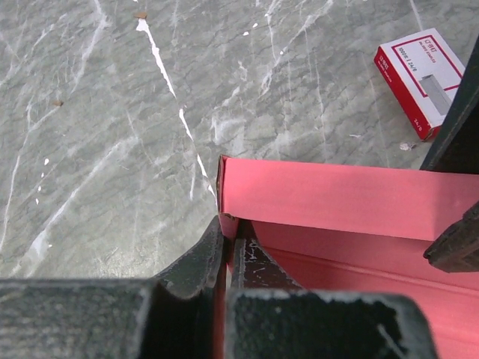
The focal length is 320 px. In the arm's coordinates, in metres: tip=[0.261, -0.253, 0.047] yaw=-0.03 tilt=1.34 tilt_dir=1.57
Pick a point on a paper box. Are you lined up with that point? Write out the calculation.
Paper box: at (348, 221)
Going straight down, the gripper lands at: (234, 219)
Error right in the picture ≈ 0.043 m
Error up in the picture ≈ -0.015 m
Picture right, in the arm's axes = (cos(yaw), sin(yaw)) = (cos(-0.03), sin(-0.03)) = (1.000, -0.030)
Picture up, in the arm's axes = (-sin(yaw), cos(yaw)) = (0.030, 1.000)
Move = error right × picture right + error up × picture up = 0.043 × (1.000, -0.030) + (-0.015) × (0.030, 1.000) = (0.043, -0.016) m
Goal = tip + move = (0.261, -0.253) + (0.043, -0.016) = (0.304, -0.269) m
Length of the move = √(0.043² + (-0.016)²) = 0.046 m
Lined up (within 0.02 m)? 0.046 ≥ 0.02, so no
